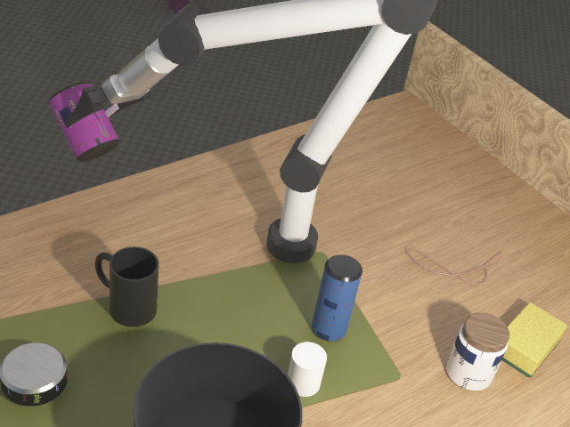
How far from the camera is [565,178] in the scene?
5.129 ft

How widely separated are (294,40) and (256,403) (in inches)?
96.71

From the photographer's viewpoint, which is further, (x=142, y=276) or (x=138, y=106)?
(x=138, y=106)

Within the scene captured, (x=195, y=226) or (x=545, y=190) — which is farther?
(x=545, y=190)

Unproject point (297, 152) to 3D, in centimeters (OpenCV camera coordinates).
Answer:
(1.9, -9.0, 127.7)

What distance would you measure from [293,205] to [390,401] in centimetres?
32.8

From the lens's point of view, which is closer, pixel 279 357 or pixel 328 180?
pixel 279 357

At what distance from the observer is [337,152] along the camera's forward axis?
163.8 centimetres

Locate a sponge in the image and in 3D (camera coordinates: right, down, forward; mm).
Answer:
(532, 339), at (365, 186, 1285)

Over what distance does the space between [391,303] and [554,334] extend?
0.809 feet

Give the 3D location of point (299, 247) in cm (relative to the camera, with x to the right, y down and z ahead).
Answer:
(2.3, 5.4, 137.2)

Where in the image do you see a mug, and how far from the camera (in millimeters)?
(131,294), 1208 millimeters

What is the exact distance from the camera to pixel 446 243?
148.3 centimetres

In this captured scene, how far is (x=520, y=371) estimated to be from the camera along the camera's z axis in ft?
4.21

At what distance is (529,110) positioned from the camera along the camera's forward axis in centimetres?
158.5

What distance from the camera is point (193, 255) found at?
54.41 inches

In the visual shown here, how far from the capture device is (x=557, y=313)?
1.39m

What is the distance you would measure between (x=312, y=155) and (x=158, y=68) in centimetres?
25.3

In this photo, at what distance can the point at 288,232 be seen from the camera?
137.1cm
